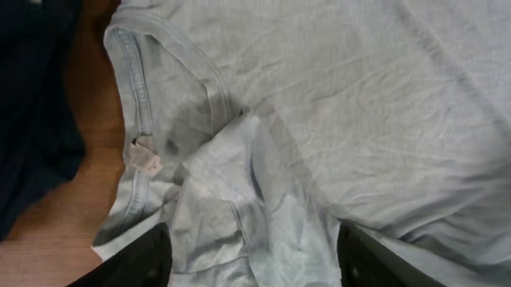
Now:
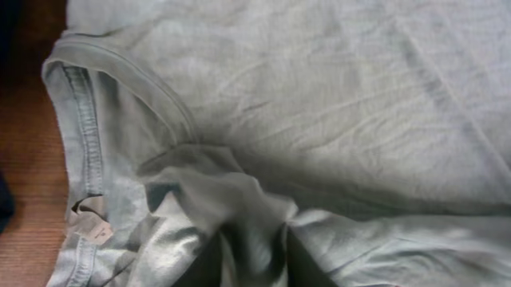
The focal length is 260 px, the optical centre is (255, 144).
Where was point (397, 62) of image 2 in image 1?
[392, 23]
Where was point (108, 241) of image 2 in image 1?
[158, 174]
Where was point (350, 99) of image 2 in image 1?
[353, 56]
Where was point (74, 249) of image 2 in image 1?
[131, 180]
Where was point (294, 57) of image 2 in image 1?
[301, 22]
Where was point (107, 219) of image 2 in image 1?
[157, 154]
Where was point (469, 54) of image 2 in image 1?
[458, 13]
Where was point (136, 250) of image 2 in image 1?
[180, 184]
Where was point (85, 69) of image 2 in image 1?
[135, 36]
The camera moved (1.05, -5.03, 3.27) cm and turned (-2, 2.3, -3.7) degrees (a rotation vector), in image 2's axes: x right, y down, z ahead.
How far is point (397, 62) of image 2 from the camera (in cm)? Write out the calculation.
In image 1: (392, 23)
Lens distortion: small
With the camera's turn undone = (392, 23) rotated by (2, -2.3, 3.7) degrees = (389, 23)
Disparity in y = 23 - 62 = -39 px
Pixels from centre = 23 - 144 = -121 px
Depth = (focal length * move down - pixels from centre * move ahead) / disparity = (260 * (-5.03) - (-121) * 3.27) / (-39) = (-1307.8 - (-395.67)) / (-39) = -912.13 / (-39) = 23.4 cm
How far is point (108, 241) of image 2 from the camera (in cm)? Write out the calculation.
In image 1: (158, 174)
Lens distortion: small
With the camera's turn undone = (158, 174) rotated by (2, -2.3, 3.7) degrees = (145, 159)
Disparity in y = 159 - 241 = -82 px
Pixels from centre = 159 - 144 = 15 px
Depth = (focal length * move down - pixels from centre * move ahead) / disparity = (260 * (-5.03) - 15 * 3.27) / (-82) = (-1307.8 - 49.05) / (-82) = -1356.85 / (-82) = 16.5 cm
